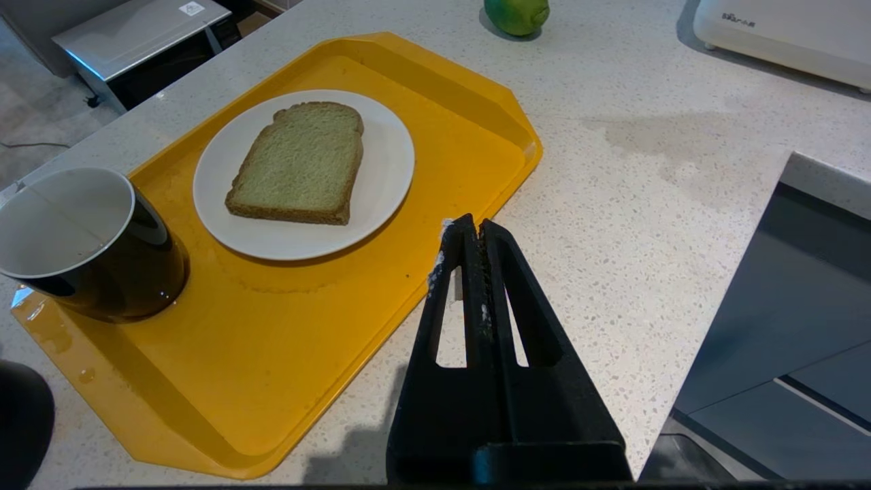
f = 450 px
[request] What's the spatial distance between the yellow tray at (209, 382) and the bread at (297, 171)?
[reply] 0.19 m
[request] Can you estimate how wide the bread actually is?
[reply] 0.10 m
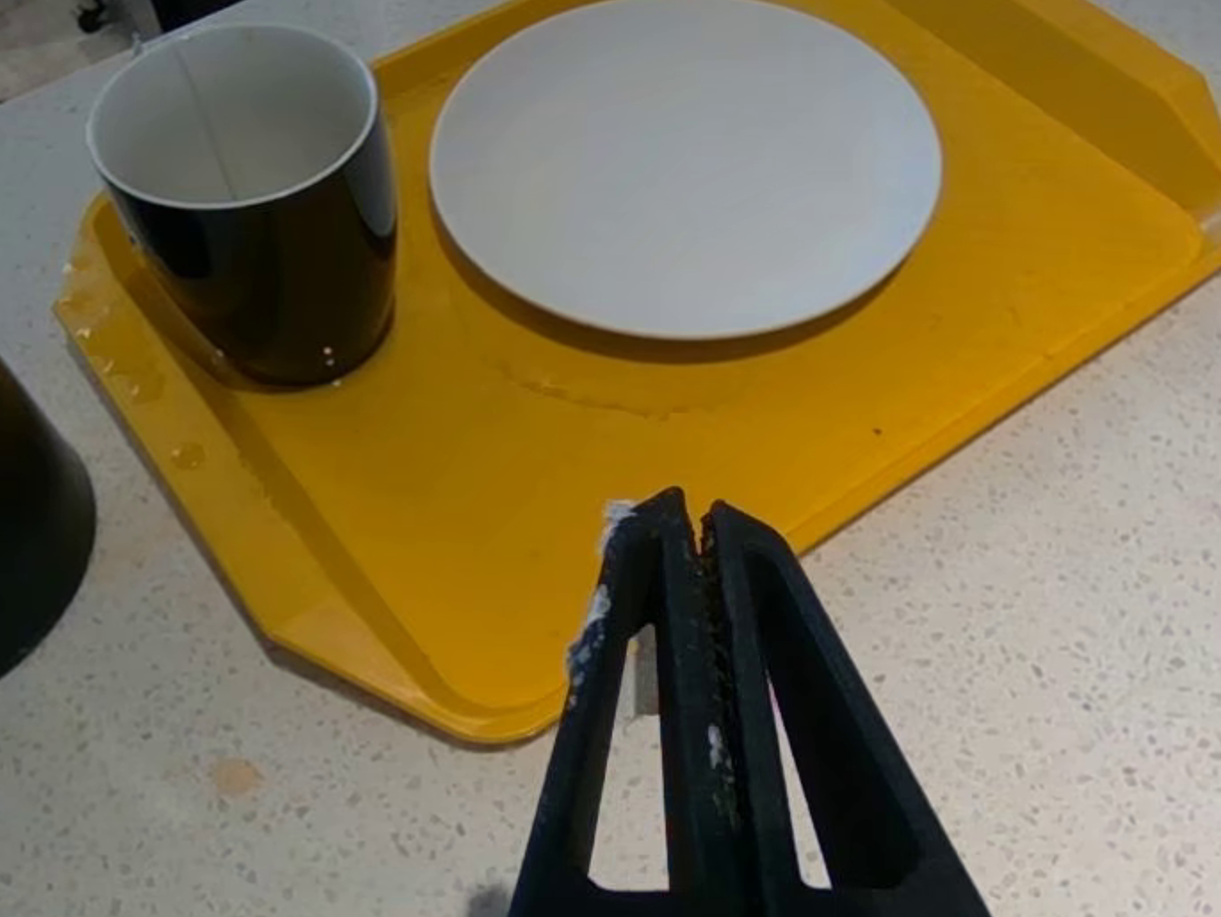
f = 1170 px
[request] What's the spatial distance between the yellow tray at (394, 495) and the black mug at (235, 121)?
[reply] 0.14 m
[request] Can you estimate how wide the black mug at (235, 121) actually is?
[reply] 0.08 m
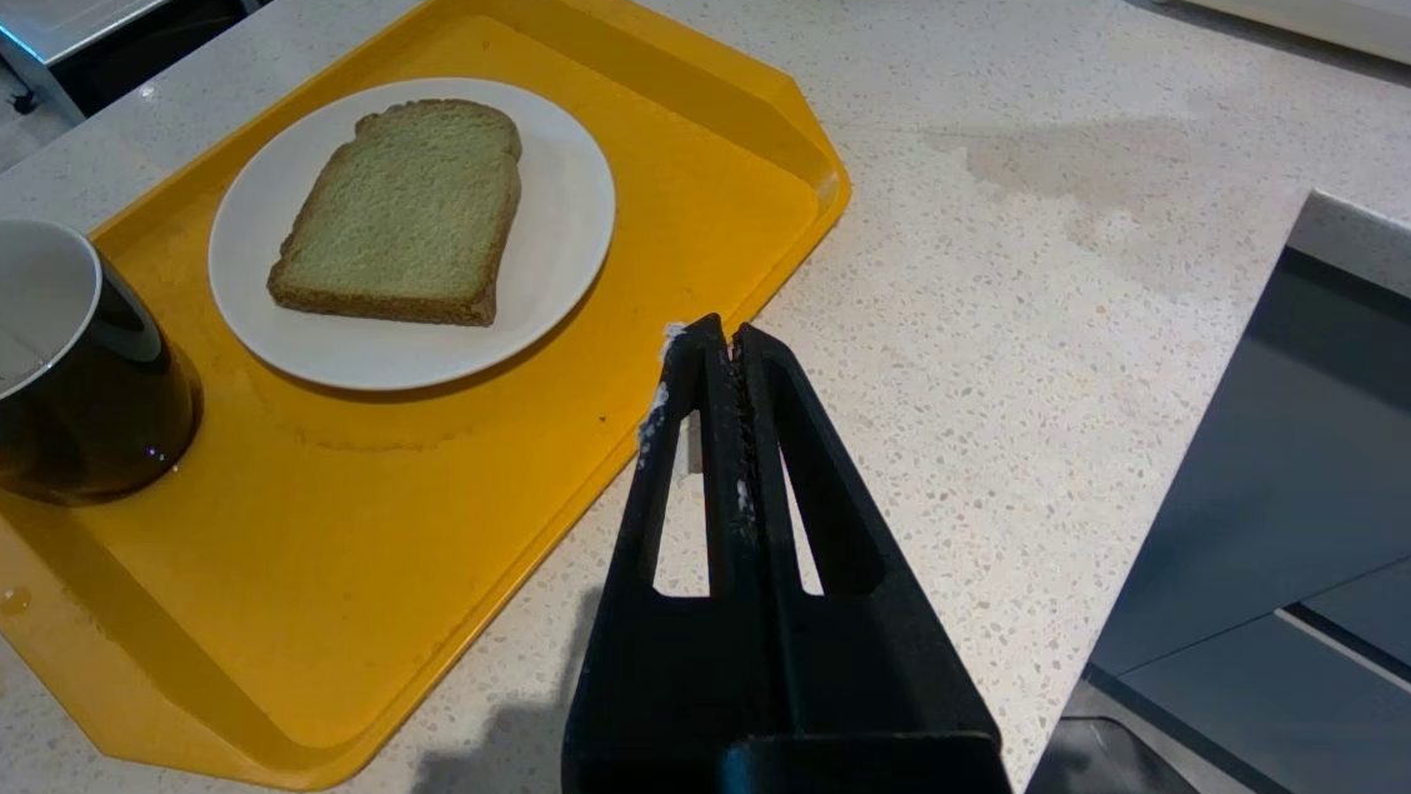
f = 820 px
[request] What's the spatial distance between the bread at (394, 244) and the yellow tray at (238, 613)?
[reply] 0.17 m
